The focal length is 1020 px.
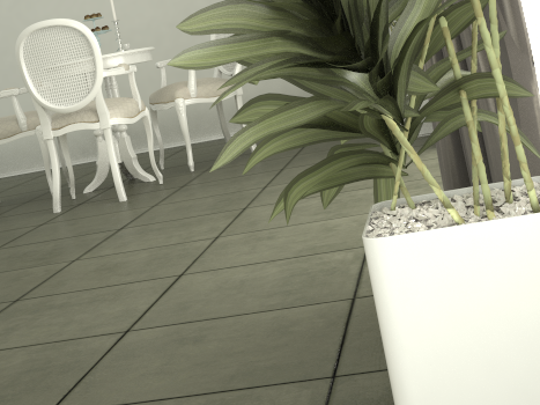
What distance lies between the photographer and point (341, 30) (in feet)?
4.91

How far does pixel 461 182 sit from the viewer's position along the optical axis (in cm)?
270

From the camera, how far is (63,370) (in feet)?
8.37

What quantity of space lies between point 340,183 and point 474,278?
0.40 metres

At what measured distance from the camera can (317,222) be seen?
12.7 feet

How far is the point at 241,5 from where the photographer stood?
1.55 meters

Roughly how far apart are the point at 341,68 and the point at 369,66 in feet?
0.14

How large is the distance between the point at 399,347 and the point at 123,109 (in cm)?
434

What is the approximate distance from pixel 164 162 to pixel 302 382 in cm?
552

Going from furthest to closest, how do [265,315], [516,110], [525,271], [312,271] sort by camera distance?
[312,271] → [265,315] → [516,110] → [525,271]

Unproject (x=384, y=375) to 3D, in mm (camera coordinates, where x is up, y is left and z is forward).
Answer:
(-333, -223, 2081)

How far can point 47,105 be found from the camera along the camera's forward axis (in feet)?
18.5

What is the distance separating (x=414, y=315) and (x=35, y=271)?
265cm

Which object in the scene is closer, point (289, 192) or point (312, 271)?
point (289, 192)

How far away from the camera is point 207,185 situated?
566 centimetres

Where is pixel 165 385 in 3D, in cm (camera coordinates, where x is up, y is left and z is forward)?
(-39, 23, 228)

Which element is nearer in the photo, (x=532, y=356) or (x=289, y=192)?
(x=532, y=356)

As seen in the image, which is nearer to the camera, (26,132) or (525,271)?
(525,271)

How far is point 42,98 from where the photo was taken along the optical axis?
222 inches

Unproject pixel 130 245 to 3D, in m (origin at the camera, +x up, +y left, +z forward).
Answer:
(-0.17, 0.56, 4.17)

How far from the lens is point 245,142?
156cm

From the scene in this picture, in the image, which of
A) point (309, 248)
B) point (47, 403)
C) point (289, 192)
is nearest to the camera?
point (289, 192)

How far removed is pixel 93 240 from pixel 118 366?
6.78 feet
